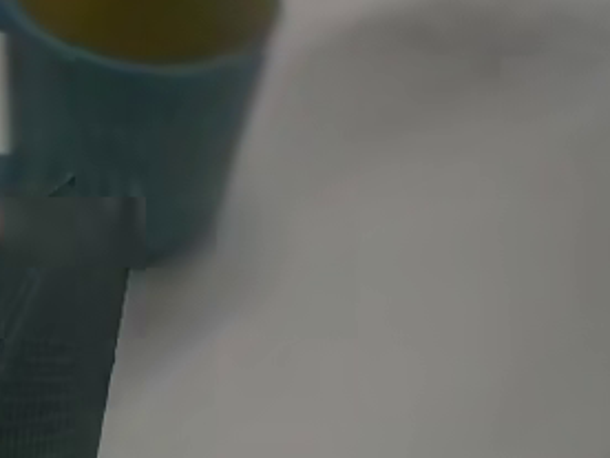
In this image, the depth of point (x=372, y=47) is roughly 0.380 metres.
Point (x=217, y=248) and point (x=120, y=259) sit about 0.193 metres from each other.
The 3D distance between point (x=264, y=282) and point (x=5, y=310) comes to 0.215 metres.
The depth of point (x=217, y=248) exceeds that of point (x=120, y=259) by 0.193 metres.
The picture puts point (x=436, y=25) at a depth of 0.401 metres.
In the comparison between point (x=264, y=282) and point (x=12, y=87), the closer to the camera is point (x=12, y=87).
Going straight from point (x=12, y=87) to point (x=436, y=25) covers 0.222 metres.
